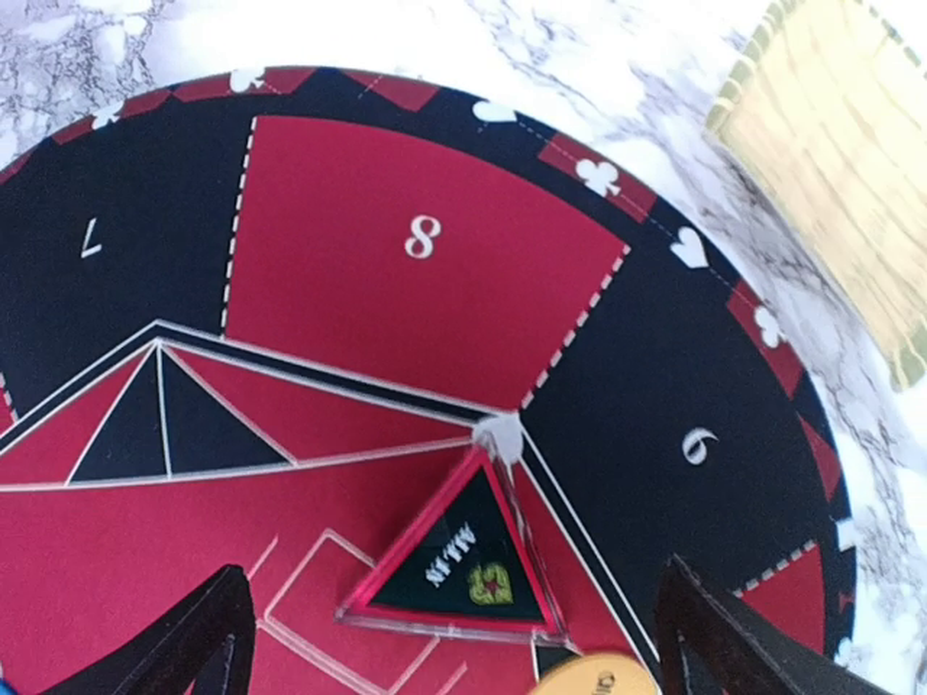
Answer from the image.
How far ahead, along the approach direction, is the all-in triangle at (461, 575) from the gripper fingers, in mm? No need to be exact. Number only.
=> 28
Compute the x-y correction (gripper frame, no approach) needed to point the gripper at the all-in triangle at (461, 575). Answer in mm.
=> 2 to the right and 29 down
